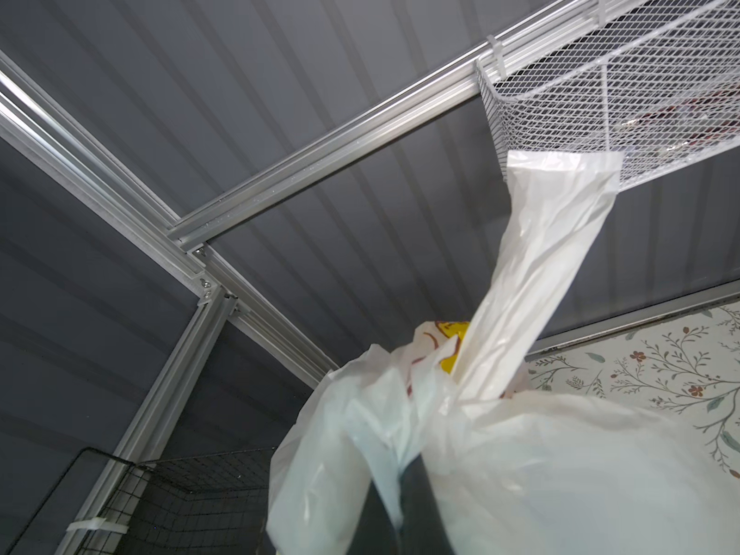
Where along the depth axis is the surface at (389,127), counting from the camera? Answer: 335 mm
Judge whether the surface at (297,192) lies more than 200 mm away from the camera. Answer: yes
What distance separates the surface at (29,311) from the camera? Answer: 314 mm
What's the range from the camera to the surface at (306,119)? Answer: 353 mm
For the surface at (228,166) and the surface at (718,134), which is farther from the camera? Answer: the surface at (228,166)
